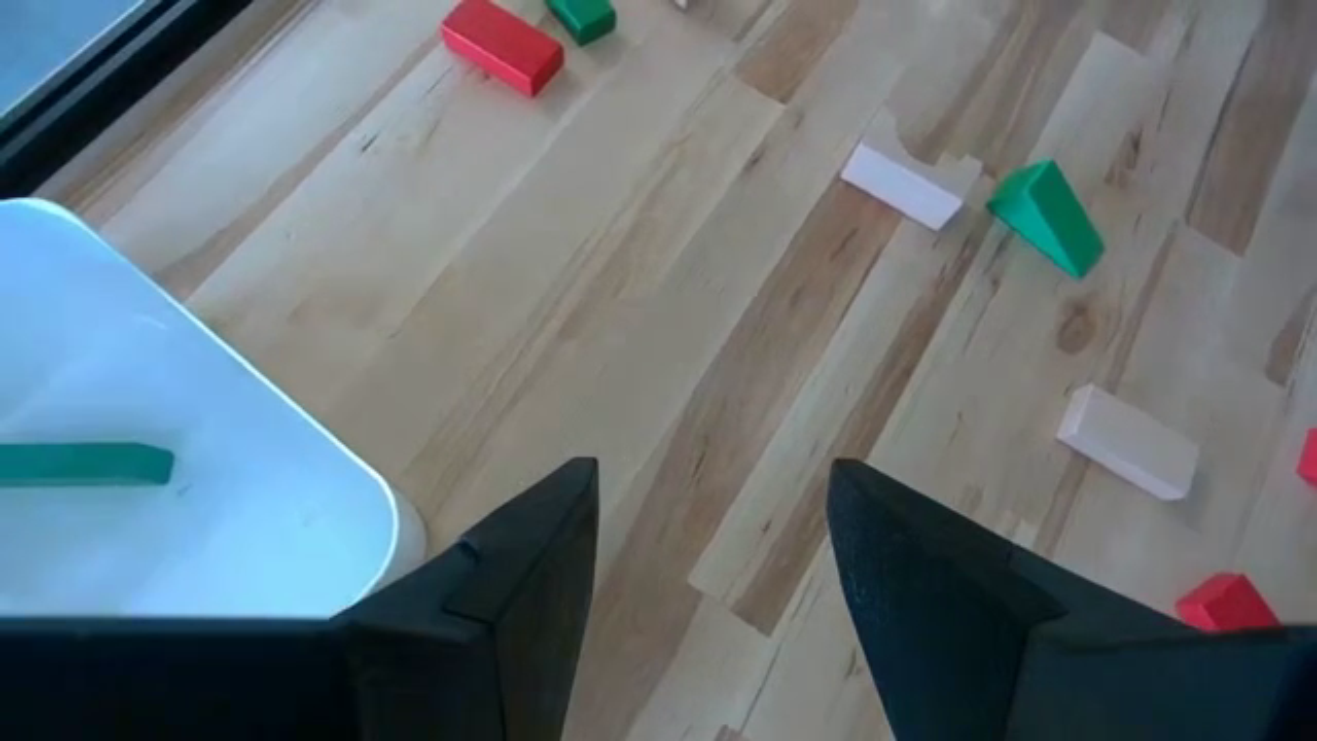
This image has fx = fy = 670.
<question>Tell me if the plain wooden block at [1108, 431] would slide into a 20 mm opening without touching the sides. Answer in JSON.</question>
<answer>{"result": false}</answer>
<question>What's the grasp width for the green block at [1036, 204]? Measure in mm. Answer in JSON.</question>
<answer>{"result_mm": 34}</answer>
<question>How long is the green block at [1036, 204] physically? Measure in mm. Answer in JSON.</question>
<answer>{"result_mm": 67}</answer>
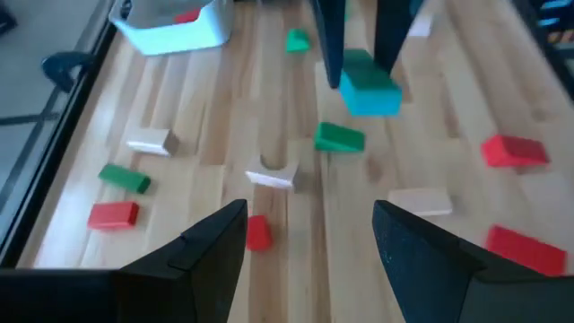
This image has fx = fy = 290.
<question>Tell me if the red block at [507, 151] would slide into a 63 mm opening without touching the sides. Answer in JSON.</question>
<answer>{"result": true}</answer>
